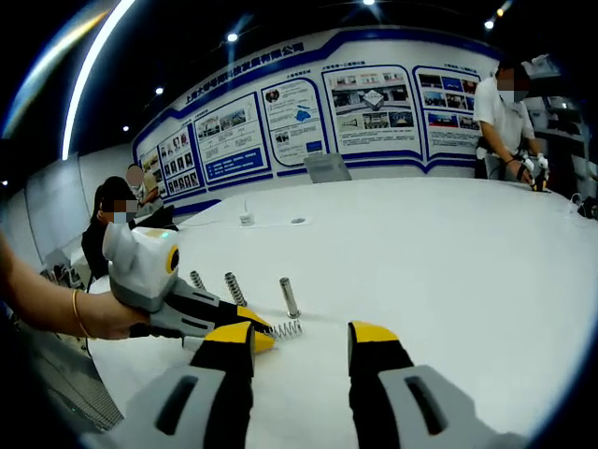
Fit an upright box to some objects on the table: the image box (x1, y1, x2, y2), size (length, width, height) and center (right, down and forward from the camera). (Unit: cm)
1. silver metal bolt: [279, 278, 301, 319], [1.5, 0.6, 5.7], [-1.0, 9.2, 22.5] cm

